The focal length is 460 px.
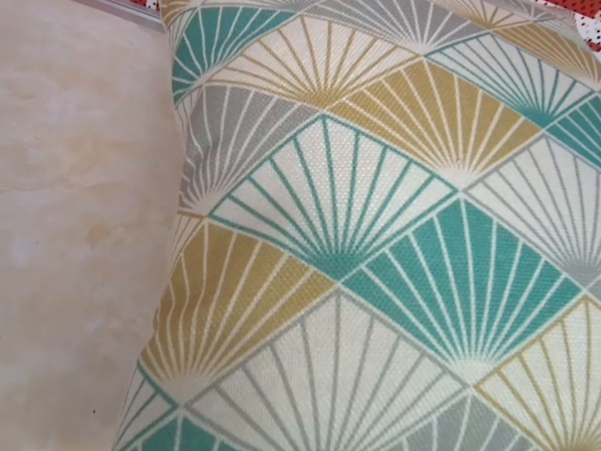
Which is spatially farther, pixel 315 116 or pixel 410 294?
pixel 315 116

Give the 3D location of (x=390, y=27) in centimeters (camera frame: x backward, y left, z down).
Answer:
(-27.7, -5.1, -10.8)

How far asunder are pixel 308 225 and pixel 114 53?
0.332 metres

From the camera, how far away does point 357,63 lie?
0.829 feet

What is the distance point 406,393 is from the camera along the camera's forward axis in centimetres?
20.4

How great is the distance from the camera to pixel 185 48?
0.297m

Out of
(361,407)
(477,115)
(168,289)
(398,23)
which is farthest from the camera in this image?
(398,23)

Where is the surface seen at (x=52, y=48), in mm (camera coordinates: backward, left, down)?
(-412, 235, -156)

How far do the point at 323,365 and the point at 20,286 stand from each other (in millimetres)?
225

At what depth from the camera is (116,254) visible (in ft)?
1.090

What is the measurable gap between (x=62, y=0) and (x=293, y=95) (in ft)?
1.157

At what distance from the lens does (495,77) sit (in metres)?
0.276

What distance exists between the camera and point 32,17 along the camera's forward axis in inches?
16.68

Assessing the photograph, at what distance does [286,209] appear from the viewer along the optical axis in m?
0.210

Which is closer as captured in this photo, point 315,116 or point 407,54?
point 315,116

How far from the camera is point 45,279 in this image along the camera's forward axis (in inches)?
12.03

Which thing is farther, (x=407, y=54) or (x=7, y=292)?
(x=7, y=292)

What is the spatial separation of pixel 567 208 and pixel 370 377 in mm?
134

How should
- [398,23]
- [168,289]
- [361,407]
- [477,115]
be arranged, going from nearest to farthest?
[361,407] < [168,289] < [477,115] < [398,23]

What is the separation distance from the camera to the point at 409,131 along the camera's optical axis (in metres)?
0.235

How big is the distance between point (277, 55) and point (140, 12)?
305 millimetres

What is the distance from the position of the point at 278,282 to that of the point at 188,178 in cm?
8.8

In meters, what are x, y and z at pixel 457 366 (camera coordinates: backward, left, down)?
(-0.211, -0.066, 0.057)
